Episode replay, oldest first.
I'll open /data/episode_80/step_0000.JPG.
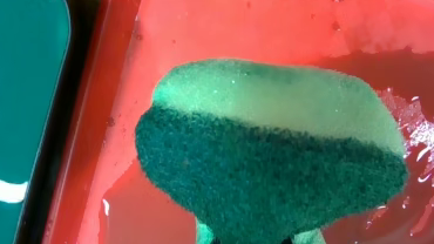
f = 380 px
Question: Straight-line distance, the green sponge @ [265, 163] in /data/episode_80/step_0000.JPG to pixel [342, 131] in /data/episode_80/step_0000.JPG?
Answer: 1.6 centimeters

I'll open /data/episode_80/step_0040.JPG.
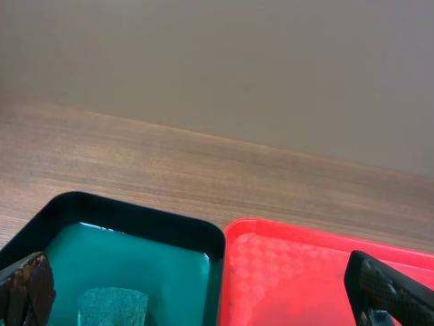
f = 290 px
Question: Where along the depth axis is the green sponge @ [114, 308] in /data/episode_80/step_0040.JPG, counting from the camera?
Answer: 21.9 centimeters

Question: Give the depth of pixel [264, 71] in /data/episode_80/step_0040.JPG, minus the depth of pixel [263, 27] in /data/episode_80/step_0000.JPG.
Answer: 38.9 centimeters

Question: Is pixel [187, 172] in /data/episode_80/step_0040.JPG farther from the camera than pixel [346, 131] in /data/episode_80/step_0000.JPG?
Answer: yes

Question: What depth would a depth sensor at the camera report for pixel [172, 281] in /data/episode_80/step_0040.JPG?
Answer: 28.6 centimeters

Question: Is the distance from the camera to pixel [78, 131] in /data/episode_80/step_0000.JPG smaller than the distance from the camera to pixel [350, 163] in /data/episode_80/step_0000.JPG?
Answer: no

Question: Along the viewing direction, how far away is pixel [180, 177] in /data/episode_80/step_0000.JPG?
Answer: 7.6 centimeters

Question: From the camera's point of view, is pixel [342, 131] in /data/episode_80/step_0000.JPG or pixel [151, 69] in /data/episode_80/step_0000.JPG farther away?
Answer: pixel [151, 69] in /data/episode_80/step_0000.JPG

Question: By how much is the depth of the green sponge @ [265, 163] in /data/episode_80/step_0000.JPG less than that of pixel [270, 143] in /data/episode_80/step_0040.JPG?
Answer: 56.6 centimeters

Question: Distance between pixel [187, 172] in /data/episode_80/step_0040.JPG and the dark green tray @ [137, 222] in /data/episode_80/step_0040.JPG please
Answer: 17.0 centimeters

